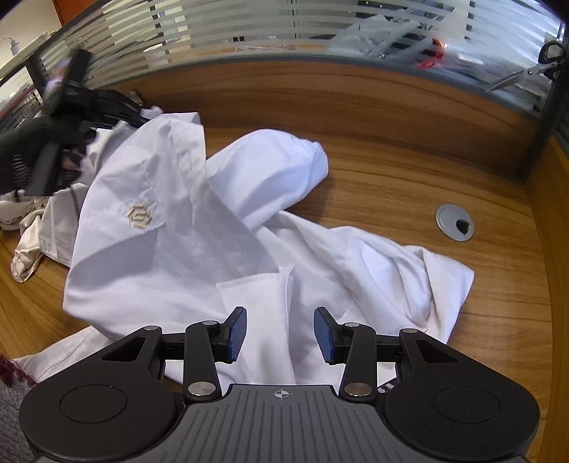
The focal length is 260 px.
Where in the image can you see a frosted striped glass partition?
(284, 32)

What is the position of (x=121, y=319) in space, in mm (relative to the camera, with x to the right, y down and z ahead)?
(-131, 58, 186)

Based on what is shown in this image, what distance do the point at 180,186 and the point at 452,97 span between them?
1.268 feet

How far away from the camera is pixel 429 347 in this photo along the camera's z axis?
7.5 cm

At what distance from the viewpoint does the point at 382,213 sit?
1.079ft

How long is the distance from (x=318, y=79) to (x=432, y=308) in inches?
13.89

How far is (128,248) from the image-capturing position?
0.662 ft

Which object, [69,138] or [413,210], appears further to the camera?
[413,210]

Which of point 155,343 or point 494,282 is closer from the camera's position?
point 155,343

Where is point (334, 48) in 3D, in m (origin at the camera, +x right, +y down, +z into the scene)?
(0.078, -0.294, 0.309)

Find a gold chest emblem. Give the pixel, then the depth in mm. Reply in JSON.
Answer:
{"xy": [139, 216], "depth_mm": 207}

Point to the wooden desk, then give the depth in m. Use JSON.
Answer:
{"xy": [391, 171], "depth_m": 0.366}

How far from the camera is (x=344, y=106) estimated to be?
0.379 m

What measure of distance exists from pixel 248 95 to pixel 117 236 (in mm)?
343

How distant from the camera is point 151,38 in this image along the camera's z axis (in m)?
0.341

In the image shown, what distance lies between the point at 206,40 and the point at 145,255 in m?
0.378

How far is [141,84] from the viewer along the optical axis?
0.429m

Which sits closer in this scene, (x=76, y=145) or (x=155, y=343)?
(x=155, y=343)

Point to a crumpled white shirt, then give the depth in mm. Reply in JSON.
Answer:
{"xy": [185, 249], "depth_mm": 222}

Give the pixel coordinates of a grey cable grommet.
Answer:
[455,222]

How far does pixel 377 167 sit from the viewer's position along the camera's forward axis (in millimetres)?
372

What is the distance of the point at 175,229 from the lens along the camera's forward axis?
216 mm
